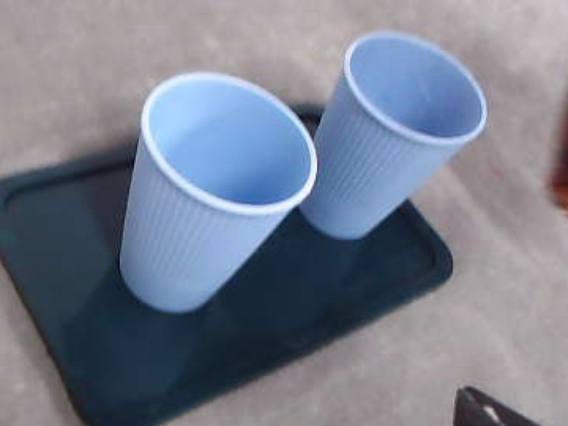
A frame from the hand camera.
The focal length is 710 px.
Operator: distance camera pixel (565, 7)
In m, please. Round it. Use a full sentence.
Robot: Pixel (565, 7) appears at a camera distance of 0.78 metres.
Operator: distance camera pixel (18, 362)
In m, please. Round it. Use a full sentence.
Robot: Pixel (18, 362) appears at a camera distance of 0.34 metres.
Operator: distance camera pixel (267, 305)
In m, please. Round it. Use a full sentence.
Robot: Pixel (267, 305) appears at a camera distance of 0.41 metres.
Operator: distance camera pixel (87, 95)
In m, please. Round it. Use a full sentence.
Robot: Pixel (87, 95) appears at a camera distance of 0.46 metres.
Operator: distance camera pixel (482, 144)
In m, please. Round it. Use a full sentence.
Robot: Pixel (482, 144) appears at a camera distance of 0.58 metres.
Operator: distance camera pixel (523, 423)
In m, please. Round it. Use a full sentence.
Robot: Pixel (523, 423) appears at a camera distance of 0.11 metres.
